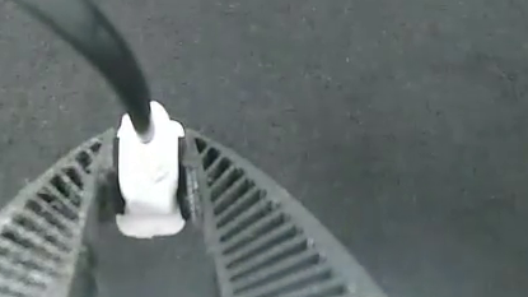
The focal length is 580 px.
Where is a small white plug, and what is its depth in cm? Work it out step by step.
Location: (148, 163)
Opposite edges: (117, 170), (178, 170)
Span in the image = 178 − 117 = 61 px
Actual span ≈ 1.3 cm
Distance from the camera = focal length × actual span ÷ span in the image = 580 × 1.3 ÷ 61 = 12.4 cm
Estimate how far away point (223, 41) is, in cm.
24.2
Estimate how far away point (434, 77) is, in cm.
23.1
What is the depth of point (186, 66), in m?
0.237
